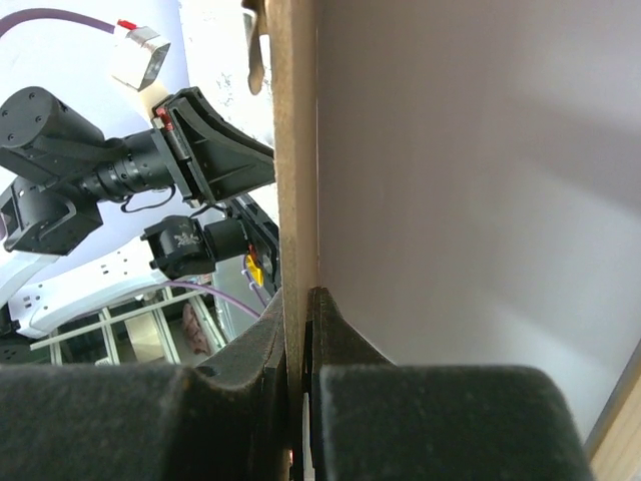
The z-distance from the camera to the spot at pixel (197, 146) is 36.3 centimetres.
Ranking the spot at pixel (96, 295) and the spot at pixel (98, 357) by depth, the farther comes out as the spot at pixel (98, 357).
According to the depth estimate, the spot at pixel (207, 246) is 59.4 centimetres from the camera.
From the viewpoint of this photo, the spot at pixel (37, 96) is 31.7 centimetres away.
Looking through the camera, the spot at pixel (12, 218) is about 38.3 centimetres away.
